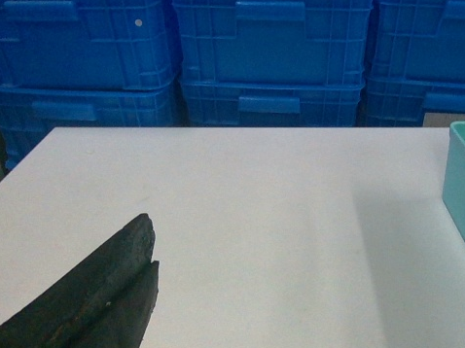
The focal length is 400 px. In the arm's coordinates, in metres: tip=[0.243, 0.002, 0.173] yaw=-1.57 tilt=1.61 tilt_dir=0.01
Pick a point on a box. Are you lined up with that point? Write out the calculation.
Box: at (464, 169)
Going straight down, the gripper lands: below the image
Error right in the image ≈ 0.182 m
Error up in the image ≈ 0.268 m
Image right, in the arm's axes = (cos(yaw), sin(yaw)) = (cos(-1.57), sin(-1.57)) = (0.001, -1.000)
Image up, in the arm's axes = (-sin(yaw), cos(yaw)) = (1.000, 0.001)
Move = error right * image right + error up * image up = 0.182 * (0.001, -1.000) + 0.268 * (1.000, 0.001) = (0.268, -0.182) m
Target = tip + move = (0.243, 0.002) + (0.268, -0.182) = (0.511, -0.180) m
Distance to move = sqrt(0.268^2 + (-0.182)^2) = 0.324 m
Lined up (within 0.02 m)? 0.324 >= 0.02, so no
